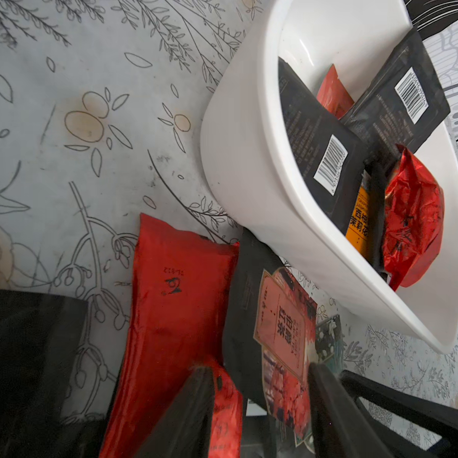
If a crop mistakenly cut the barcode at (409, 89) out of the photo, which half was removed, right or left?

right

To get the barcode more centred, should the arm rotate the camera a bit right?

yes

